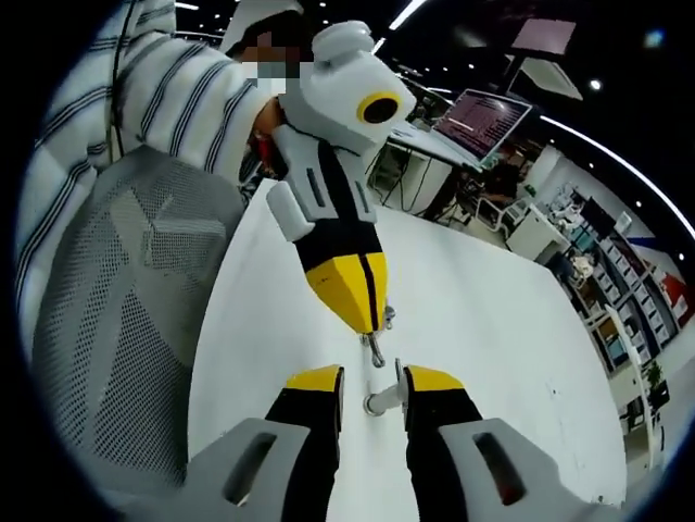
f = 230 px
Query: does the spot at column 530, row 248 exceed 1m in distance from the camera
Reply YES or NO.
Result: YES
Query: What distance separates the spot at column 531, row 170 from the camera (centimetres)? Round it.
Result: roughly 407cm
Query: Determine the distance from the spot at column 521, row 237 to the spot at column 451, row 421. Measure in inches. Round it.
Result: roughly 142in
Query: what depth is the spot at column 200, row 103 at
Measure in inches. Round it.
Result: roughly 4in
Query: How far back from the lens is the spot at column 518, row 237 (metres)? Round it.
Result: roughly 2.84m
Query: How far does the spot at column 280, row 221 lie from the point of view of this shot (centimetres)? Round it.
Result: roughly 12cm
